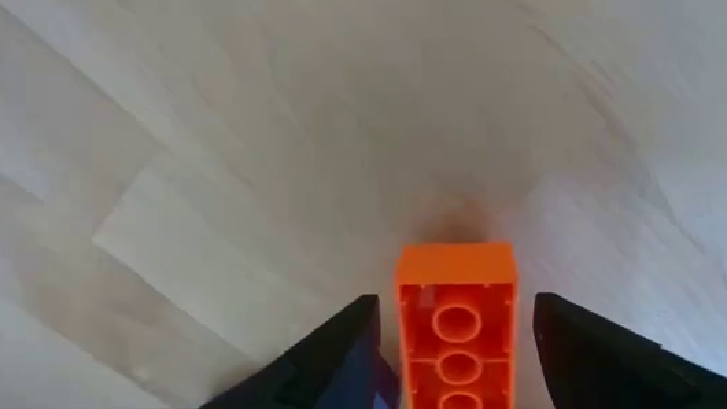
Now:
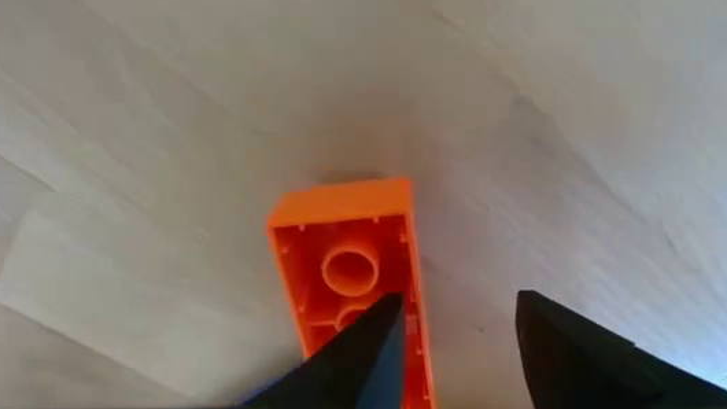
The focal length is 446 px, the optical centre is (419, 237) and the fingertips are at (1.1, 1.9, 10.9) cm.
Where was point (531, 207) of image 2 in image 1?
[605, 232]
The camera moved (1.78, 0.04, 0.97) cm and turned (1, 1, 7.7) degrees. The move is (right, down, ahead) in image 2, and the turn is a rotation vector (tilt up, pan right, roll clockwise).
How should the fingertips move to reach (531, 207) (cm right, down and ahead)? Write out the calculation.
In image 1: (605, 232)
Lens distortion: small
Corrected for the turn = (605, 232) rotated by (-1, -1, -7.7) degrees = (594, 216)
Parallax in x = 594 − 531 = 63 px
Pixels from centre = 594 − 419 = 175 px
Depth = (focal length × move right − pixels from centre × move ahead) ÷ parallax = (446 × 1.78 − 175 × 0.97) ÷ 63 = (793.88 − 169.75) ÷ 63 = 624.13 ÷ 63 = 9.9 cm
Right of the camera = (x − centre x) × depth ÷ focal length = (531 − 419) × 9.9 ÷ 446 = 2.5 cm
Down from the camera = (y − centre y) × depth ÷ focal length = (207 − 237) × 9.9 ÷ 446 = -0.7 cm
From the fingertips = (right, down, depth) − fingertips = (2.5, -0.7, 9.9) − (1.1, 1.9, 10.9) = (1.4, -2.6, -1.0) cm
Would closing now pinch that exact spot? no
